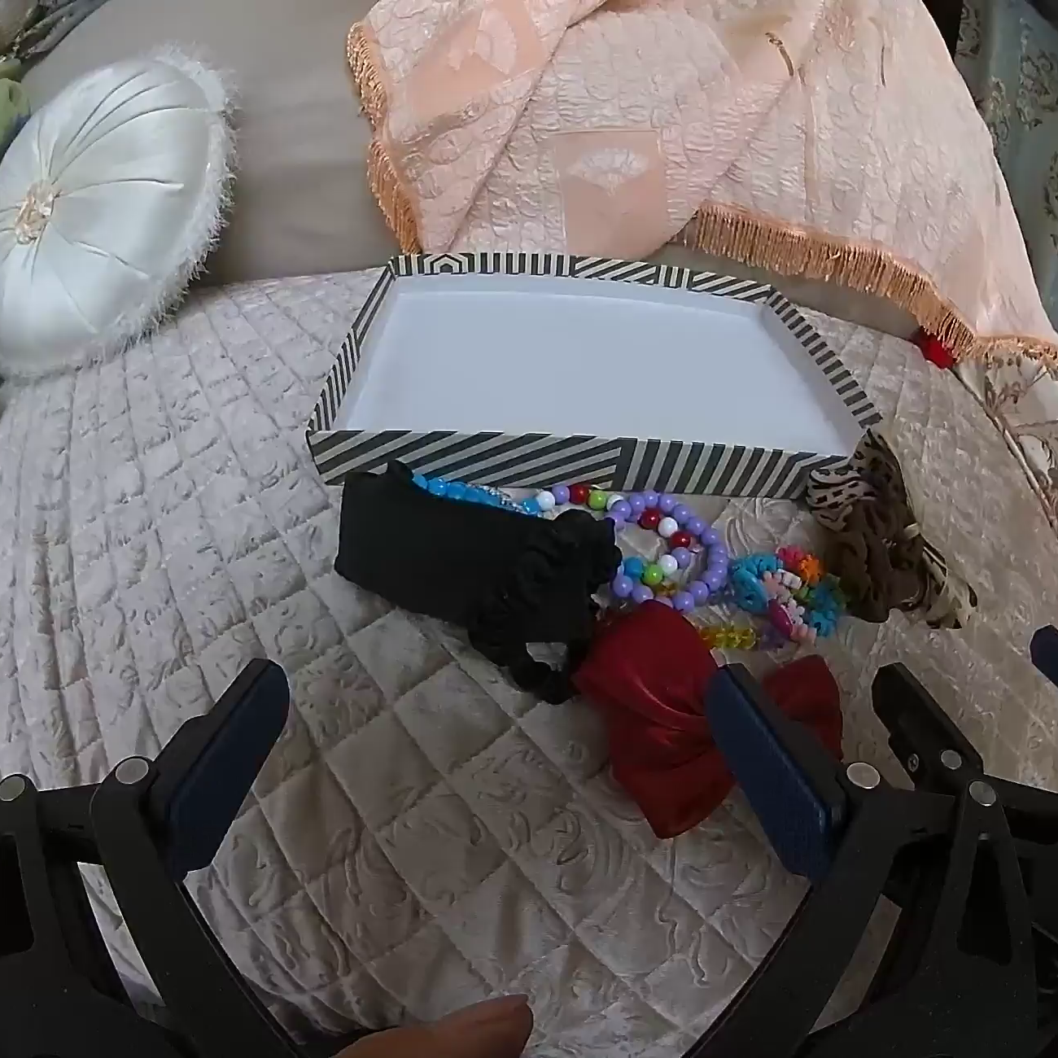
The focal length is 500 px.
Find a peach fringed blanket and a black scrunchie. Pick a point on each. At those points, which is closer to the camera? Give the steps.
Peach fringed blanket: pixel (666, 137), depth ≈ 32.5 cm
Black scrunchie: pixel (469, 561), depth ≈ 17.1 cm
Depths: 17.1 < 32.5
Closer to the camera: black scrunchie
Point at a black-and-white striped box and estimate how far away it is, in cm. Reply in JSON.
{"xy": [469, 468], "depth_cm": 23.5}
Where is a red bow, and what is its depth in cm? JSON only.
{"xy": [666, 723], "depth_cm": 14.7}
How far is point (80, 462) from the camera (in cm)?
27.0
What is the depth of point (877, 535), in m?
0.194
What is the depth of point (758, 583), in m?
0.192
